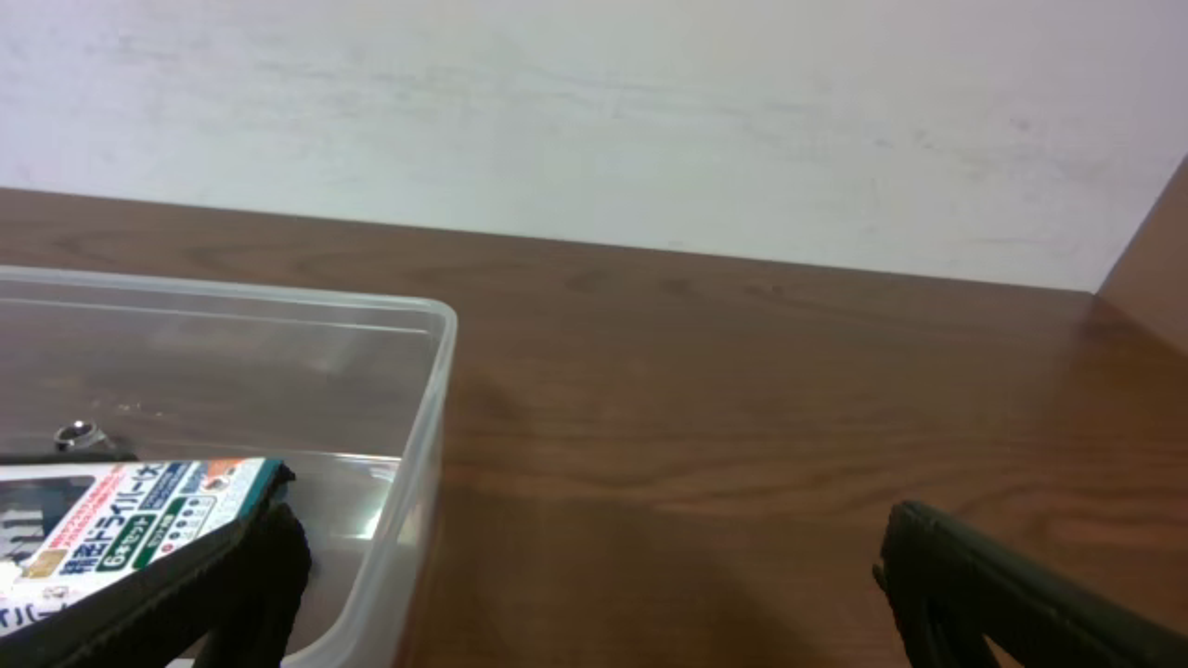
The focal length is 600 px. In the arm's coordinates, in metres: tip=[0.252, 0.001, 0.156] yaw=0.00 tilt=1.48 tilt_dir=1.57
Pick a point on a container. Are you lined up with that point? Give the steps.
Container: pixel (212, 370)
Going straight down, the gripper lands: below the picture
Offset right in the picture ≈ -0.187 m
Offset up in the picture ≈ 0.188 m
Picture right, in the arm's axes = (cos(yaw), sin(yaw)) = (cos(0.00), sin(0.00)) = (1.000, 0.000)
Picture up, in the arm's axes = (-sin(yaw), cos(yaw)) = (0.000, 1.000)
Move = offset right * picture right + offset up * picture up = -0.187 * (1.000, 0.000) + 0.188 * (0.000, 1.000) = (-0.187, 0.188) m
Target = tip + move = (0.252, 0.001) + (-0.187, 0.188) = (0.065, 0.189) m
Length of the move = sqrt((-0.187)^2 + 0.188^2) = 0.265 m
Lined up (within 0.02 m)? 0.265 >= 0.02, so no
